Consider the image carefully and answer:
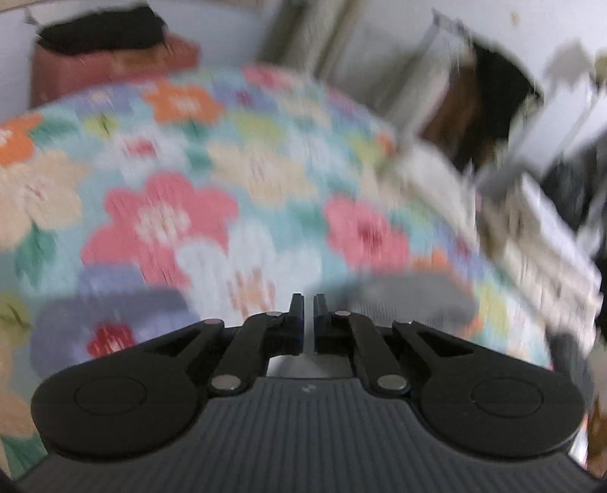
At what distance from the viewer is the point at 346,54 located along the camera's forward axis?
130.5 cm

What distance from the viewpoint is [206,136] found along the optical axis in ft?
1.323

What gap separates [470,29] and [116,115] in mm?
1505

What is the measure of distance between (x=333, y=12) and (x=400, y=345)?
1345 mm

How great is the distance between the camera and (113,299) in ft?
0.659

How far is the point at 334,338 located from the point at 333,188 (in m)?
0.377

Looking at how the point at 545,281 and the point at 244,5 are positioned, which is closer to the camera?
the point at 545,281

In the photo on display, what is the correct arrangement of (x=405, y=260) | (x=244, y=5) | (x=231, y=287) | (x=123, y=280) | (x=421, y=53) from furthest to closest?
(x=421, y=53) > (x=244, y=5) > (x=405, y=260) > (x=231, y=287) > (x=123, y=280)

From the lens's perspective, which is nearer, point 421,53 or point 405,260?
point 405,260

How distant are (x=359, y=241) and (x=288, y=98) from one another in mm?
468

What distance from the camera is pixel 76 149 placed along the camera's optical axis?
10.66 inches

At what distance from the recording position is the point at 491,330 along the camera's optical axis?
403mm

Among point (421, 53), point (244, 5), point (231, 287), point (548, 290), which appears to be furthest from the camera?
point (421, 53)

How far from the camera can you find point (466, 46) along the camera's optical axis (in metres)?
0.834

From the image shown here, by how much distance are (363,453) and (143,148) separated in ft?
1.334

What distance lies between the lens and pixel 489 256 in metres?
0.561

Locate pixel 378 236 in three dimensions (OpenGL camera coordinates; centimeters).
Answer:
(10.7, 1.1, -42.2)

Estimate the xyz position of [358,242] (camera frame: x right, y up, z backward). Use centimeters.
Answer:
(7.0, 0.1, -38.9)

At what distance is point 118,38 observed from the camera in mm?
389

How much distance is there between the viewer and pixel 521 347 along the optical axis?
41.7 cm

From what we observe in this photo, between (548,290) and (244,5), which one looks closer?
(548,290)

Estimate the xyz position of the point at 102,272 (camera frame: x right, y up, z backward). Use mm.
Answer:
(-187, -26, -209)

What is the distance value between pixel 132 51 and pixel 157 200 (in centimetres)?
45.5
